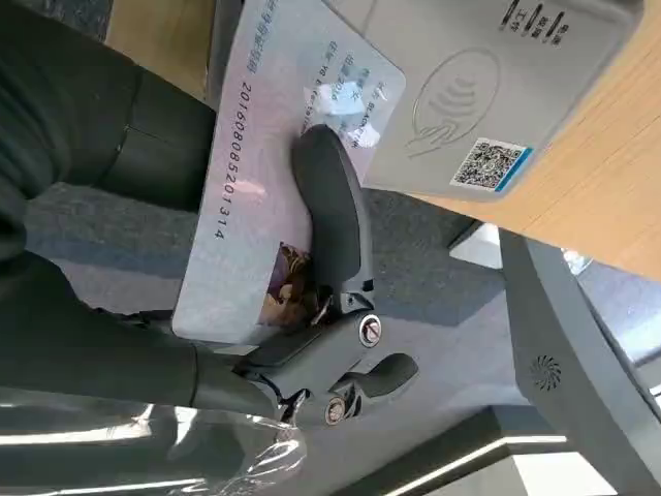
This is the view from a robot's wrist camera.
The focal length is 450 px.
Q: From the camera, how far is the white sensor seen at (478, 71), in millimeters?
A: 132mm
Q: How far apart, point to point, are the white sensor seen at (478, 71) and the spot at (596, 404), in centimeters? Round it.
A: 113cm
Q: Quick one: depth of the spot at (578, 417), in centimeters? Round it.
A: 104cm
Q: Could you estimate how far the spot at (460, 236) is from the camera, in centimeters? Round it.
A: 146cm
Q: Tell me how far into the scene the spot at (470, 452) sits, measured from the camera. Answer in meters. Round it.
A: 3.03m
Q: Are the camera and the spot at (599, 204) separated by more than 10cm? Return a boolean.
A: true
